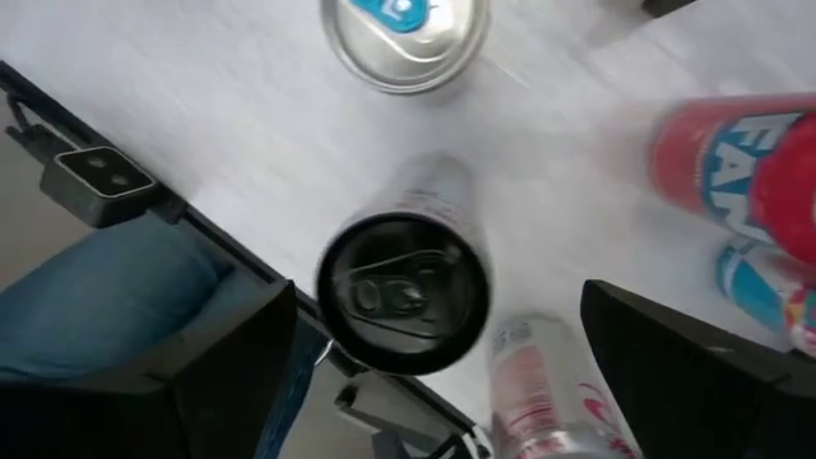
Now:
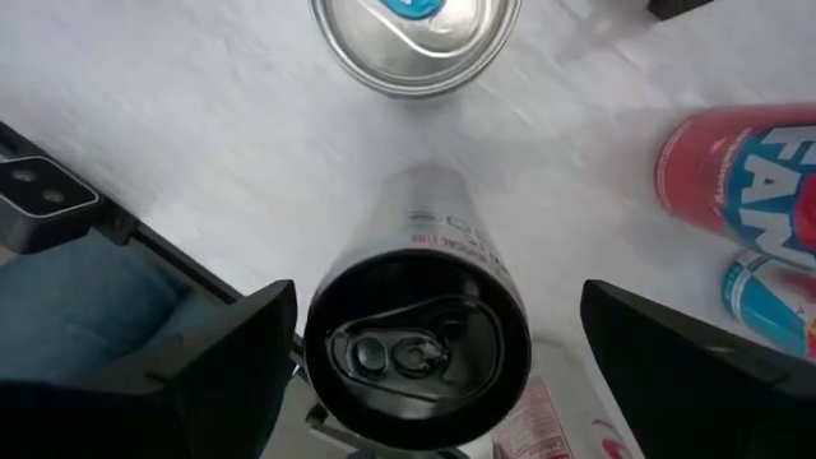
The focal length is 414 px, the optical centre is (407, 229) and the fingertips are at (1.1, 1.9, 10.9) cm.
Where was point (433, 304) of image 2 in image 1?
[414, 256]
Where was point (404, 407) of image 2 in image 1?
[394, 340]
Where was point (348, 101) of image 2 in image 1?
[365, 97]
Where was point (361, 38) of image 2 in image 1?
[362, 47]
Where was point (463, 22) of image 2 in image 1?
[442, 33]
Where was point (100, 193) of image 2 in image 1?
[155, 178]
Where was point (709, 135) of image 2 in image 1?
[692, 124]
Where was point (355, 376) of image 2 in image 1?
[355, 314]
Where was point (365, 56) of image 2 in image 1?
[367, 62]
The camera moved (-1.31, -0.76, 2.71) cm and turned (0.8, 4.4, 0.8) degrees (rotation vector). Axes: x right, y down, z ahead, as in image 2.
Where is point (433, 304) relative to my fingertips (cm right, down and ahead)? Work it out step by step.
In image 1: (414, 256)
Lens distortion: small
With the camera's turn undone = (414, 256) rotated by (-0.8, -4.4, -0.8) degrees = (383, 262)
Parallax in x = 383 − 433 = -50 px
Pixels from centre = 383 − 407 = -24 px
Depth = (focal length × move right − pixels from centre × move ahead) / parallax = (414 × (-1.31) − (-24) × 2.71) / (-50) = (-542.34 − (-65.04)) / (-50) = -477.3 / (-50) = 9.5 cm
Right of the camera = (x − centre x) × depth / focal length = (433 − 407) × 9.5 / 414 = 0.6 cm
Down from the camera = (y − centre y) × depth / focal length = (304 − 229) × 9.5 / 414 = 1.7 cm
Offset = (right, down, depth) − fingertips = (0.6, 1.7, 9.5) − (1.1, 1.9, 10.9) = (-0.5, -0.2, -1.4) cm
Would closing now pinch that exact spot? yes
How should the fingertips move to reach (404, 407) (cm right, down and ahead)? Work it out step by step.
In image 1: (394, 340)
Lens distortion: small
With the camera's turn undone = (394, 340) rotated by (-0.8, -4.4, -0.8) degrees = (364, 347)
Parallax in y = 347 − 407 = -60 px
Pixels from centre = 347 − 229 = 118 px
Depth = (focal length × move down − pixels from centre × move ahead) / parallax = (414 × (-0.76) − 118 × 2.71) / (-60) = (-314.64 − 319.78) / (-60) = -634.42 / (-60) = 10.6 cm
Right of the camera = (x − centre x) × depth / focal length = (404 − 407) × 10.6 / 414 = -0.1 cm
Down from the camera = (y − centre y) × depth / focal length = (407 − 229) × 10.6 / 414 = 4.6 cm
Offset = (right, down, depth) − fingertips = (-0.1, 4.6, 10.6) − (1.1, 1.9, 10.9) = (-1.2, 2.7, -0.3) cm
Would closing now pinch that exact spot? no
